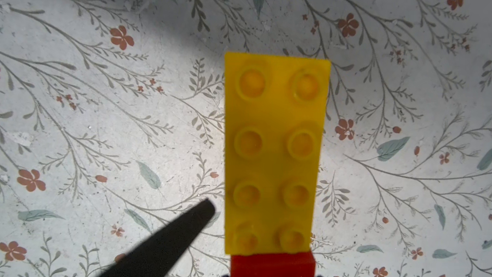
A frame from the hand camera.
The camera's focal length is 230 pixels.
need width of the yellow oblong brick seen at column 275, row 152
Use millimeters. Use a full sentence. The yellow oblong brick seen at column 275, row 152 measures 32 mm across.
The red brick seen at column 272, row 273 — depth (millimeters)? Use a full sentence. In camera coordinates, the red brick seen at column 272, row 273 has a depth of 85 mm.
Looking at this picture, how long is the yellow oblong brick seen at column 275, row 152 (millimeters)? Use a full sentence. The longest visible dimension of the yellow oblong brick seen at column 275, row 152 is 64 mm.
